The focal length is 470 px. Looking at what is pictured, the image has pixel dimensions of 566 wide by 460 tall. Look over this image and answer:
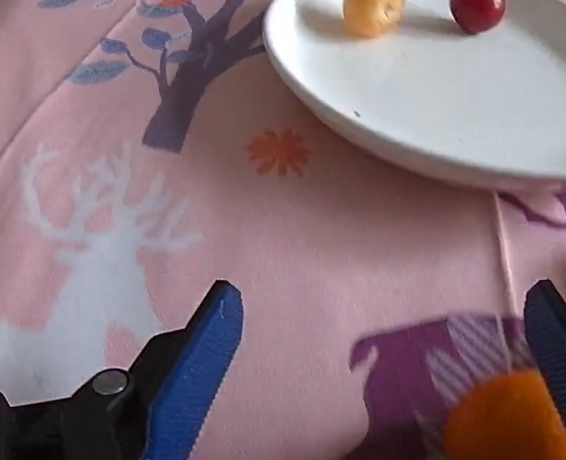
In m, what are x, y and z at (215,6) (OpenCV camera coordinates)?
(-0.058, -0.168, 0.333)

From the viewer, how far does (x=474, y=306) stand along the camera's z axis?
17.6 cm

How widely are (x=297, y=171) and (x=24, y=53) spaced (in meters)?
0.232

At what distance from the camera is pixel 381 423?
151 millimetres

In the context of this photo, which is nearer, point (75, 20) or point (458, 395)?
point (458, 395)

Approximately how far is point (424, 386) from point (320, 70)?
0.184 meters

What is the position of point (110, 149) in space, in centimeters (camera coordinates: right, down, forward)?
(-9.1, -3.9, 23.3)

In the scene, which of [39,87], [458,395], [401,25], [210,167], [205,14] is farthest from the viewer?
[205,14]

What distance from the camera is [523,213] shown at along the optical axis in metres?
0.203

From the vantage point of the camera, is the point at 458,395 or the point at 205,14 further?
the point at 205,14

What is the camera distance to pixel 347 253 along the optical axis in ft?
0.638

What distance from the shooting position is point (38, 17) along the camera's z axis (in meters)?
0.326

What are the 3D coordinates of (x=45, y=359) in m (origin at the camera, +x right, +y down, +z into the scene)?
(-0.094, 0.052, 0.163)

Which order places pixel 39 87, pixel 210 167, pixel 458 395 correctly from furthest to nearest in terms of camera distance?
pixel 39 87 > pixel 210 167 > pixel 458 395

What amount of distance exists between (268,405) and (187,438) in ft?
0.239

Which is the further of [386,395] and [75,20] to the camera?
[75,20]

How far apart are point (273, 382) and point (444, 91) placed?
193mm

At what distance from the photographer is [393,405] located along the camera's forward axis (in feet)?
0.507

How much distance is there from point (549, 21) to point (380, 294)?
0.273 metres

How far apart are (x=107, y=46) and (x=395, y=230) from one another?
0.235 m

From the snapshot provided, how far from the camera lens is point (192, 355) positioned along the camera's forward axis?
0.309 feet

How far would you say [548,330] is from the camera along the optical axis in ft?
0.300

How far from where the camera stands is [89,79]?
272 mm
